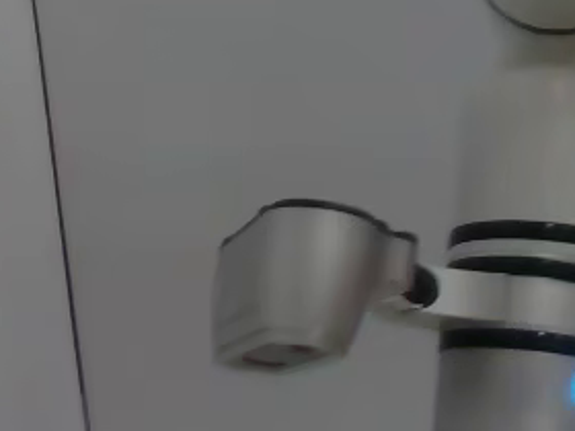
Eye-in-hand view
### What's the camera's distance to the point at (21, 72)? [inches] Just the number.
31.6

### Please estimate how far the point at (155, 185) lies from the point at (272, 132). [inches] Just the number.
3.5

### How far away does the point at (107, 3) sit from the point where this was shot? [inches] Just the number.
32.0

